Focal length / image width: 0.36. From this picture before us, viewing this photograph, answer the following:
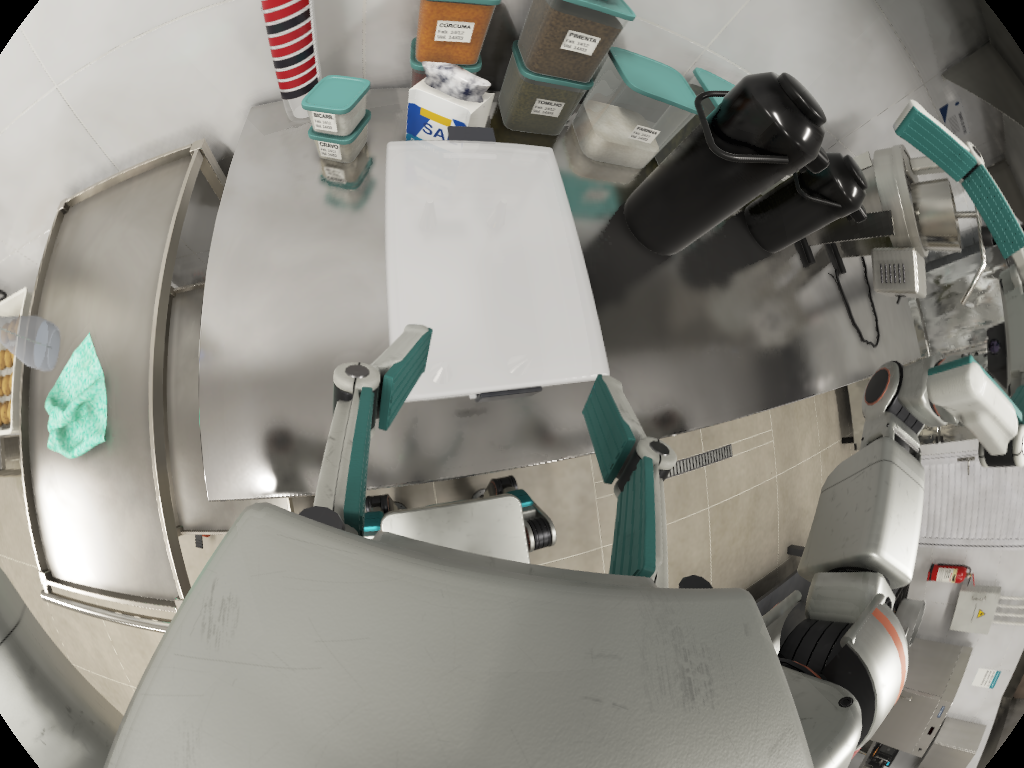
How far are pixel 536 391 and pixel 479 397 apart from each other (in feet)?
0.176

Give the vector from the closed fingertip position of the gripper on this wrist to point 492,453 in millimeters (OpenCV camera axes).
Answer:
(-23, 86, 282)

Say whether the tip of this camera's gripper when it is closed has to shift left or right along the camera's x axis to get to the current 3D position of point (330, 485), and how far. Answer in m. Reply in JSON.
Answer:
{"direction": "left", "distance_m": 0.045}

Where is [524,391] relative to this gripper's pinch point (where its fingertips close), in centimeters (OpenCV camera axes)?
(1.2, 0.6, 16.5)

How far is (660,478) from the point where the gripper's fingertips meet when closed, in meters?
0.081

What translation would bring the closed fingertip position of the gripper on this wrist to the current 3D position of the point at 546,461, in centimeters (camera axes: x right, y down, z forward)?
(4.6, 10.1, 29.9)

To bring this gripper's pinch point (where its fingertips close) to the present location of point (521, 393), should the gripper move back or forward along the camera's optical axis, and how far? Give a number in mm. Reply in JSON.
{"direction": "forward", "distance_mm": 166}

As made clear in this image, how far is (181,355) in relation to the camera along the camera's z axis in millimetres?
871

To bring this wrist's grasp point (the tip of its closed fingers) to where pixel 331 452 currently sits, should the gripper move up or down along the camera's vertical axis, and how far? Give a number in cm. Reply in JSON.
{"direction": "down", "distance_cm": 1.8}

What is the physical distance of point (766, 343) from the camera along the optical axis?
0.632 m

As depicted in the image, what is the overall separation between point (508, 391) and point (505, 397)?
17 mm

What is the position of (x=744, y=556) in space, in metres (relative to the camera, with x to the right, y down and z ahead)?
(1.270, 0.943, 1.572)

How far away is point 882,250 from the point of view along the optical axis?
0.551 metres

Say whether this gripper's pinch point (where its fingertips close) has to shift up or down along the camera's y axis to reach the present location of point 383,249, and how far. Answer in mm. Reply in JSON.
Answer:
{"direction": "up", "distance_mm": 184}

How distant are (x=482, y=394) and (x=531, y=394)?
55 millimetres

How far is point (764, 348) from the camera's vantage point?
62.8 centimetres

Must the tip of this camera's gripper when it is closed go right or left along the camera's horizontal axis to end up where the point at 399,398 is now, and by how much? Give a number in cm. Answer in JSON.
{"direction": "left", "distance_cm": 4.4}

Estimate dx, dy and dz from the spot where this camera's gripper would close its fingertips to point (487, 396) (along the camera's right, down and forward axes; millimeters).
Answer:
(-21, 10, 155)

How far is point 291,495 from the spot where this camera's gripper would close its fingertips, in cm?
36.6

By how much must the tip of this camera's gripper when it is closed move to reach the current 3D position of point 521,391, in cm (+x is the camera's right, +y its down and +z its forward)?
(1.0, 0.6, 16.4)
